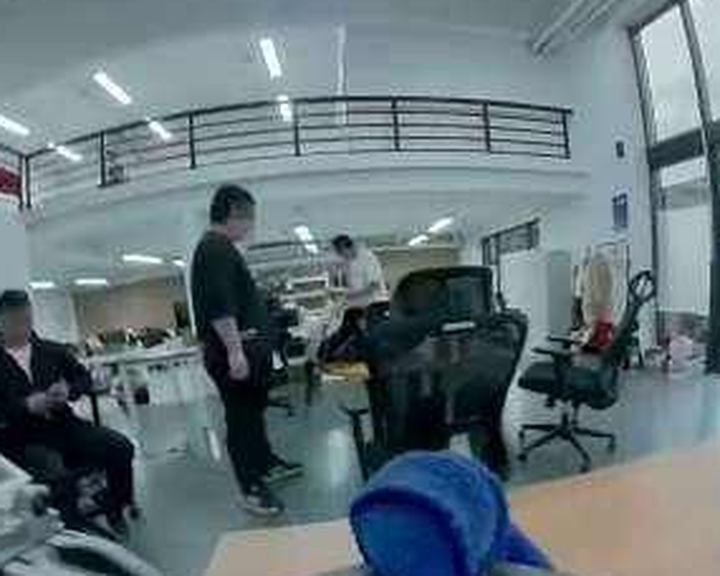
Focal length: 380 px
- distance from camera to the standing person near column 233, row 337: 178.9cm.
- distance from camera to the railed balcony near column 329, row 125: 516.2cm.
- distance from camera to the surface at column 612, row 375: 181.1cm.
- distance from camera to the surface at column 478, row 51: 532.8cm.
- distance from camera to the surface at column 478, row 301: 106.2cm.
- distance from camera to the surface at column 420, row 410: 111.6cm.
